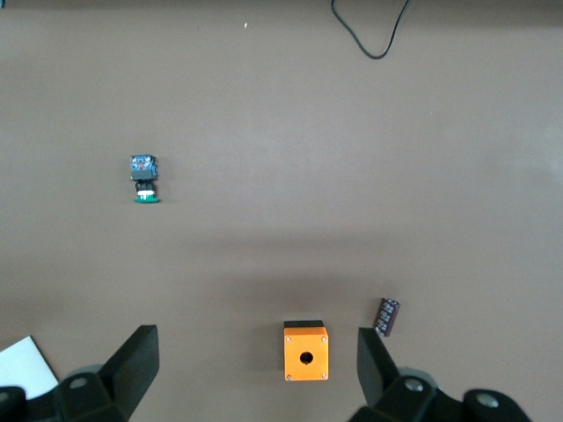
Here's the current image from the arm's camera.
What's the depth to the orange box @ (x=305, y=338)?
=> 559 millimetres.
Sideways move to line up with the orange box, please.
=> Right 50 millimetres.
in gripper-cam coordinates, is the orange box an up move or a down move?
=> Down.
